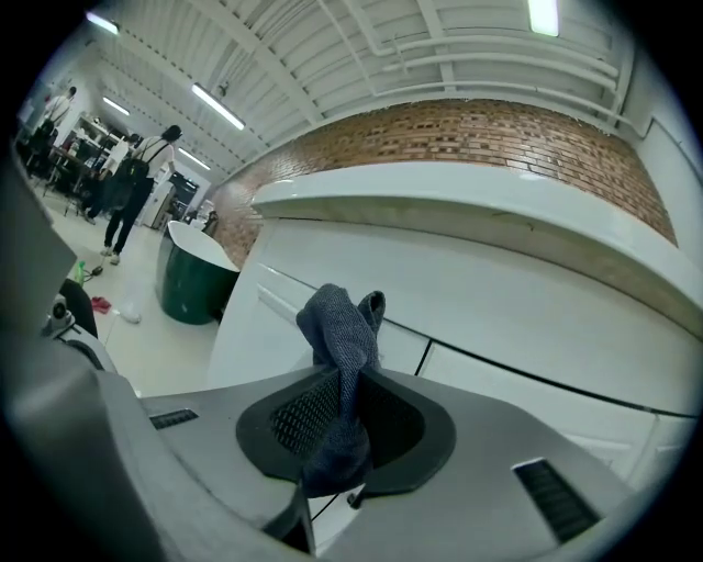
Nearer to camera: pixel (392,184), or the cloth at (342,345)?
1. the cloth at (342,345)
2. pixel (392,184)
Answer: 1. the cloth at (342,345)
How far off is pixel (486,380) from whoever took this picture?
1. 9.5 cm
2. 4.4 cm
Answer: 1. 9.5 cm
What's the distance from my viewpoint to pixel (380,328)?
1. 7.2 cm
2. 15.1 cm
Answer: 2. 15.1 cm
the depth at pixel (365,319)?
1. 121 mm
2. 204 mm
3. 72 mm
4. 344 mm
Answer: 1. 121 mm
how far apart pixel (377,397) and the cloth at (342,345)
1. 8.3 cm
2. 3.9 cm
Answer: 2. 3.9 cm
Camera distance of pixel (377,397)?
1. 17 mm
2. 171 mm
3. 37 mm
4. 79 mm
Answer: 4. 79 mm
